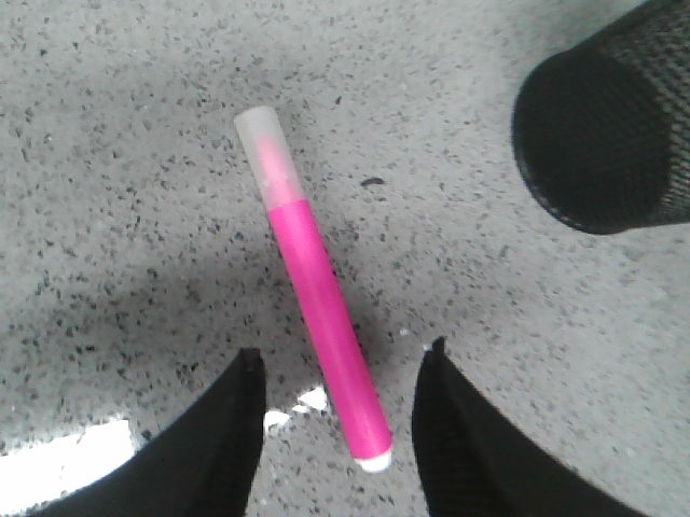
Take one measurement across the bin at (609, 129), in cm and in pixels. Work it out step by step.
Real size: about 8.2 cm
Opposite edges: (600, 31), (600, 234)
Apparent size = 234 - 31 = 203 px
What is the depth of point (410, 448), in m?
0.20
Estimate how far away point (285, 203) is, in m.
0.18
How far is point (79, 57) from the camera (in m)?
0.18
